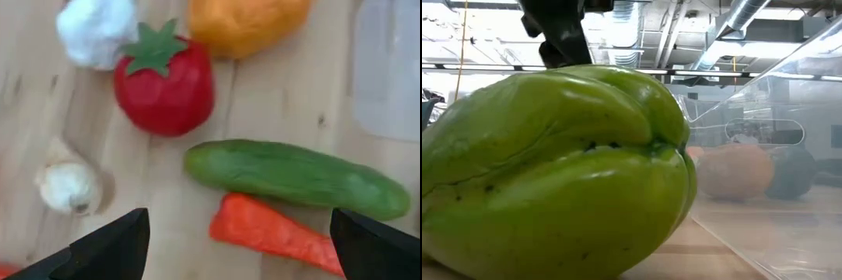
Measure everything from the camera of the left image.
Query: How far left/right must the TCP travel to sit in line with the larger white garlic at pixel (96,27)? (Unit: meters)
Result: left by 0.088 m
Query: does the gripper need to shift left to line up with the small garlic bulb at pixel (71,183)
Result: yep
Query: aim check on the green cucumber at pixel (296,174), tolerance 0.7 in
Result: nope
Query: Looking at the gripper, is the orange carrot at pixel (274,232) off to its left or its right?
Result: right
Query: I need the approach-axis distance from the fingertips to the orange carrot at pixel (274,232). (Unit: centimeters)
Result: 8.1 cm
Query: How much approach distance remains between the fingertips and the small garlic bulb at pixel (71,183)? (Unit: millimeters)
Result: 82 mm
